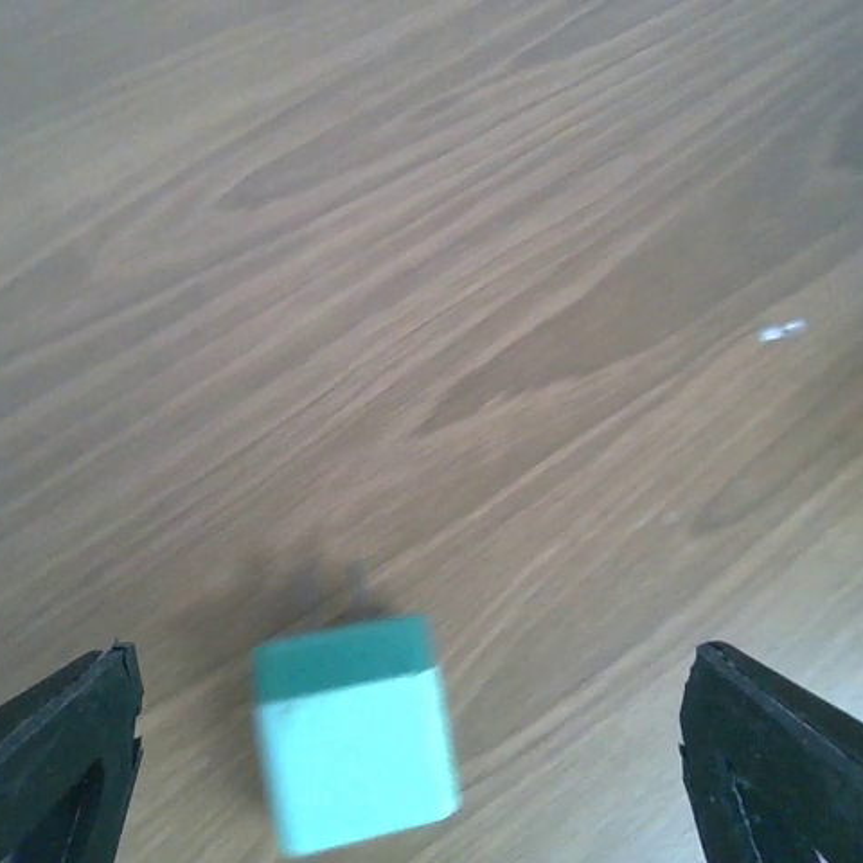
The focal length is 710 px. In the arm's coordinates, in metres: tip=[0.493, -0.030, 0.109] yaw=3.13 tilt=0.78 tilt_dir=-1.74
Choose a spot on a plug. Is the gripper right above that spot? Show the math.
Plug: at (355, 734)
Spot straight below the gripper: (365, 686)
Error right in the picture: about -0.002 m
Error up in the picture: about -0.010 m
Picture right, in the arm's axes = (cos(yaw), sin(yaw)) = (cos(3.13), sin(3.13)) = (-1.000, 0.012)
Picture up, in the arm's axes = (-sin(yaw), cos(yaw)) = (-0.012, -1.000)
Move = error right * picture right + error up * picture up = -0.002 * (-1.000, 0.012) + (-0.010) * (-0.012, -1.000) = (0.002, 0.010) m
New position = tip + move = (0.493, -0.030) + (0.002, 0.010) = (0.495, -0.020) m
Length of the move = sqrt(0.002^2 + 0.010^2) = 0.010 m
Lined up (within 0.02 m)? 0.010 < 0.02, so yes
